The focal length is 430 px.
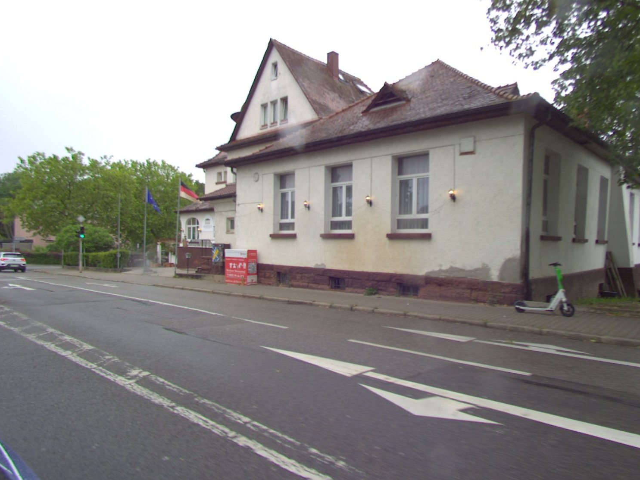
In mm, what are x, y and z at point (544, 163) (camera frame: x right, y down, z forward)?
(6184, -2054, 11480)

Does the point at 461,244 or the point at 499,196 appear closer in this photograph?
the point at 499,196

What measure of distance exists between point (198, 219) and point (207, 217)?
130 centimetres

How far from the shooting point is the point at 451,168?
11929mm

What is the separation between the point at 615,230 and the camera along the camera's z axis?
16690 millimetres

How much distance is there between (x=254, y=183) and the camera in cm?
1871

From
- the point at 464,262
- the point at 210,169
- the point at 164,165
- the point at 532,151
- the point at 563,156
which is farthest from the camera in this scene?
the point at 164,165

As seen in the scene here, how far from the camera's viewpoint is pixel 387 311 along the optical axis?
34.3ft

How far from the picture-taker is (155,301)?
12696 mm

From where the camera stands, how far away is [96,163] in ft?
140

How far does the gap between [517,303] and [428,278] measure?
3.12 metres

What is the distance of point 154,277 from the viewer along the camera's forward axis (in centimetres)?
2493

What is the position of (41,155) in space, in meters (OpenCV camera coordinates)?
(-25.98, -7.64, 42.15)

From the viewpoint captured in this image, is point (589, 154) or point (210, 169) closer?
point (589, 154)

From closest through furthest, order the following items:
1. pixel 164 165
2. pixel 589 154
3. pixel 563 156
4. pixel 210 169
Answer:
pixel 563 156
pixel 589 154
pixel 210 169
pixel 164 165

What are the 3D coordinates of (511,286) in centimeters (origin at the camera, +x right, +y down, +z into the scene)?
(488, 115, 1065)

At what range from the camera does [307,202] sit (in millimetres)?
16163

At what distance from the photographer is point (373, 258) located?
1396 cm

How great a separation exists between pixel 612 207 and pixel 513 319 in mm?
11601

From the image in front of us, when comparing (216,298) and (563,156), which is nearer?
(563,156)

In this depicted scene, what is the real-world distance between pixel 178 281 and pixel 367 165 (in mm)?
12352

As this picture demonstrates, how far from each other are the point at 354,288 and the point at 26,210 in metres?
36.4

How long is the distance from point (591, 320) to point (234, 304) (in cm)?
876
